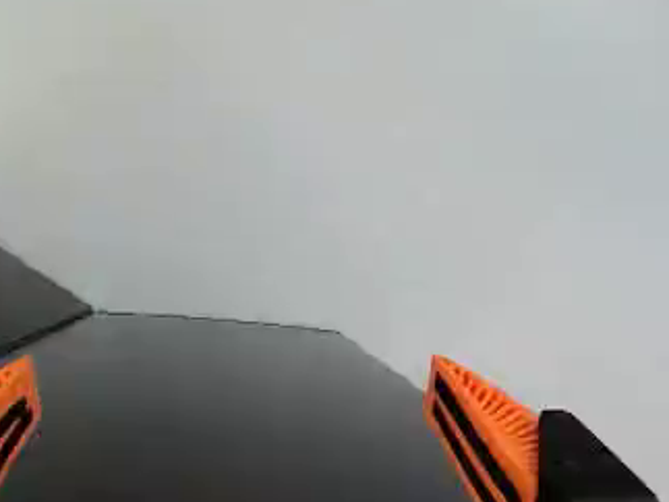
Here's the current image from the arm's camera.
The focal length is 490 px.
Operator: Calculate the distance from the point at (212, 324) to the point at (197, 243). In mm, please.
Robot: about 164 millimeters
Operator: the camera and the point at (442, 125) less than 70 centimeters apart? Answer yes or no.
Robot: no
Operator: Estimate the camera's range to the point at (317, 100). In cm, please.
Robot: about 96 centimeters
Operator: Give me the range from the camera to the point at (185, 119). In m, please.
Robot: about 0.90 meters
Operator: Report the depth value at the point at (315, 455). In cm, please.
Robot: about 31 centimeters
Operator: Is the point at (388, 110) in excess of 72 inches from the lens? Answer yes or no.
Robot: no
